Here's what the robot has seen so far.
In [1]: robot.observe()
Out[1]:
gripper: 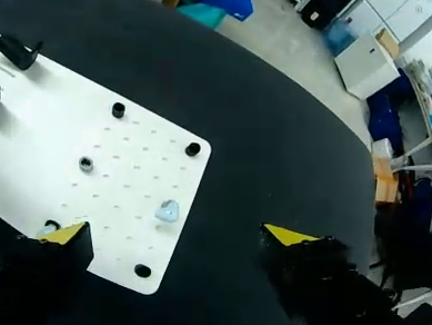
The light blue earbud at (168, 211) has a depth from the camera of 16.9 cm.
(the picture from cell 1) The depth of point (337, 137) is 38.6 cm.
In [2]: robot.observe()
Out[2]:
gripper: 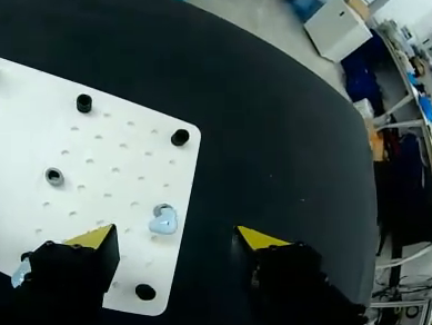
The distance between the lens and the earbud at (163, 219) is 13.6 cm.
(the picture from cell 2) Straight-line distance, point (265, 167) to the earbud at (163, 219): 13.5 cm.
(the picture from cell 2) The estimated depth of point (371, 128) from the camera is 187.7 cm.
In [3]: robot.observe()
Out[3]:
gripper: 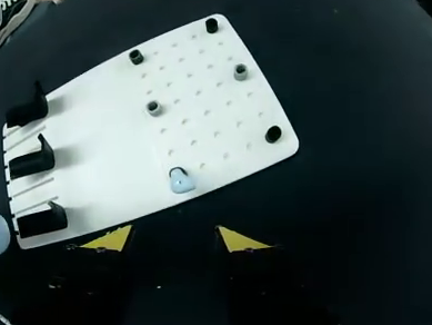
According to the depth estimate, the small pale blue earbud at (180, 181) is 16.5 cm from the camera.
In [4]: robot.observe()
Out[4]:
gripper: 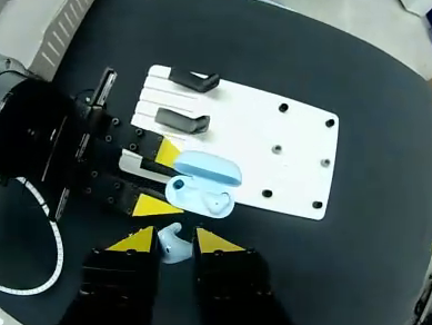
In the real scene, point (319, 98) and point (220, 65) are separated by 16.5 cm, point to point.
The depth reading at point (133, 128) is 16.5 cm.
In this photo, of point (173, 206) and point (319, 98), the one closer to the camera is point (173, 206).
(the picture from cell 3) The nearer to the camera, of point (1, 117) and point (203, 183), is point (203, 183).
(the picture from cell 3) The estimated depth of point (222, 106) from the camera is 19.1 cm.
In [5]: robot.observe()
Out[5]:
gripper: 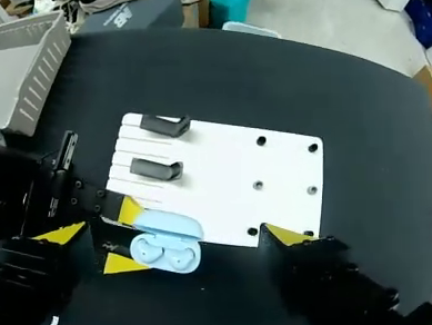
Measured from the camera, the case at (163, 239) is 15.4 cm away.
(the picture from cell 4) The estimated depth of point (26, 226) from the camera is 27.7 cm.
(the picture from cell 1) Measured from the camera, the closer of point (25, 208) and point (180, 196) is point (25, 208).
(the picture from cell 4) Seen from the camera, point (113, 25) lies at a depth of 32.5 cm.
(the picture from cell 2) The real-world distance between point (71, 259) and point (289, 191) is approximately 22.2 cm.
